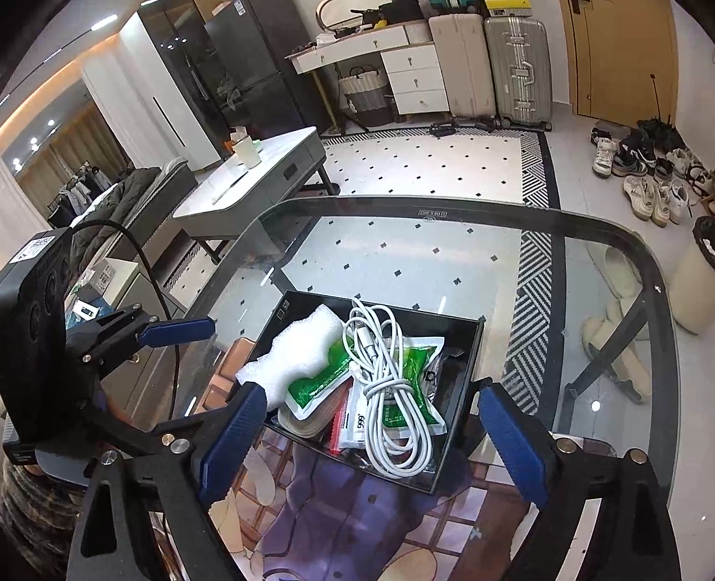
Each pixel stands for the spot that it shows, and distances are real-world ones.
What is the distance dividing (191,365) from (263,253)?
256mm

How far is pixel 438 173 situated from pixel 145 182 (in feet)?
5.741

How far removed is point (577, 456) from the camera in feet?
0.177

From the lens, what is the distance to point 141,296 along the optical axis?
0.605 meters

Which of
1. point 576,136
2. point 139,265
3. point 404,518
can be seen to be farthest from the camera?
point 576,136

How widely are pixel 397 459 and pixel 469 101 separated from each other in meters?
1.854

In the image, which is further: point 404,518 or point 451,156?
point 451,156

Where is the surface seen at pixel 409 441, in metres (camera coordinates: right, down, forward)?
(0.032, 0.095, 0.162)

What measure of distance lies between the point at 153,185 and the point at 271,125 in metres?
1.103

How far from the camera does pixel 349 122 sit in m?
2.097

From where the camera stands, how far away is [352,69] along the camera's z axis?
1733mm

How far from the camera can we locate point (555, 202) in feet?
2.906

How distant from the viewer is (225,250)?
1.383 metres

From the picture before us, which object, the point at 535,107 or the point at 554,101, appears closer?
the point at 535,107

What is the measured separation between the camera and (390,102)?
167.5 cm

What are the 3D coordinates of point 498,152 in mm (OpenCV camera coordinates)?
(691, -705, 1197)

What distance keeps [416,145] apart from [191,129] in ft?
8.160

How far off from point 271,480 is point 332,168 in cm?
161.5

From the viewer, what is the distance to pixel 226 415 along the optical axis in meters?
0.079

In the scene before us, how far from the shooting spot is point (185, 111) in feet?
7.056

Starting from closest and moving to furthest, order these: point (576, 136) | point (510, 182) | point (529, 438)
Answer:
1. point (529, 438)
2. point (510, 182)
3. point (576, 136)

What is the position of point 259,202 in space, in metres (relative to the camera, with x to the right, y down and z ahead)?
(-0.351, -0.319, 0.957)

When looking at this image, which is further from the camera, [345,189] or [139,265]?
[345,189]
